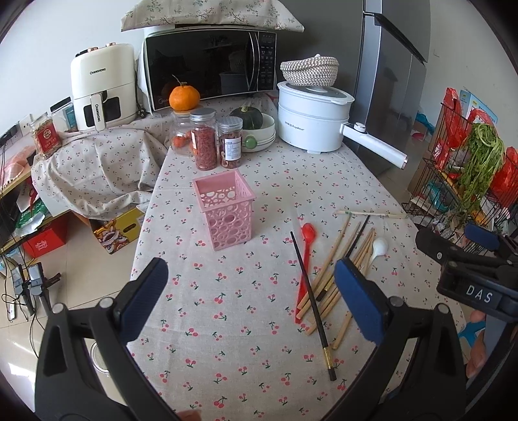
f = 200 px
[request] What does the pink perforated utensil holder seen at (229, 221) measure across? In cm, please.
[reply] It's about 6.9 centimeters across.
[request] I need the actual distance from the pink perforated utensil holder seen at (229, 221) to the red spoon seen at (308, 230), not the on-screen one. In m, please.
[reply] About 0.147 meters.
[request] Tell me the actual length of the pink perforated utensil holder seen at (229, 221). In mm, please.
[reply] Approximately 120 millimeters.
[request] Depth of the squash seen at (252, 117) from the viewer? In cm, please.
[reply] 51.0 centimeters or so.
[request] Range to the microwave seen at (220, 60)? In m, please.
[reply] Looks like 0.511 meters.
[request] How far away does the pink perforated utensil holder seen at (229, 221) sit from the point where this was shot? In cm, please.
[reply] Around 29.0 centimeters.
